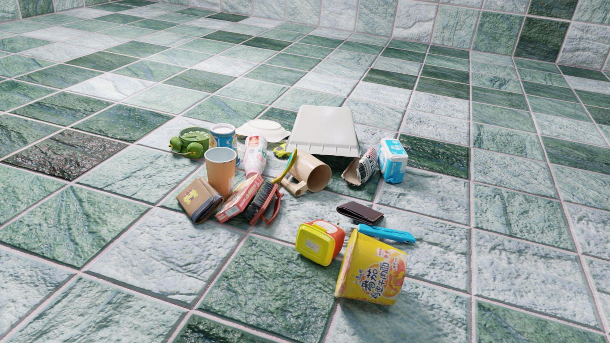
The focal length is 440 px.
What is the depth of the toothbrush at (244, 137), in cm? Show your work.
Opposite edges: (236, 138), (287, 139)
Actual size across the view ≈ 16.5 cm
Size in pixels = √((287 - 236)² + (139 - 138)²) = 51 px
Distance from the camera = focal length · actual size / size in pixels = 440 · 16.5 / 51 = 142.4 cm
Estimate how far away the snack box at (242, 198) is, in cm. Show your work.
Opposite edges: (258, 174), (221, 222)
Actual size across the view ≈ 15.1 cm
Size in pixels = √((258 - 221)² + (222 - 174)²) = 61 px
Distance from the camera = focal length · actual size / size in pixels = 440 · 15.1 / 61 = 108.9 cm
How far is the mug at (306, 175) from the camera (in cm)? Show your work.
Opposite edges: (317, 158), (295, 196)
Actual size across the view ≈ 11.9 cm
Size in pixels = √((317 - 295)² + (196 - 158)²) = 44 px
Distance from the camera = focal length · actual size / size in pixels = 440 · 11.9 / 44 = 119.0 cm
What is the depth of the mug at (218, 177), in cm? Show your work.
Opposite edges: (230, 148), (224, 200)
Actual size across the view ≈ 13.2 cm
Size in pixels = √((230 - 224)² + (200 - 148)²) = 52 px
Distance from the camera = focal length · actual size / size in pixels = 440 · 13.2 / 52 = 111.7 cm
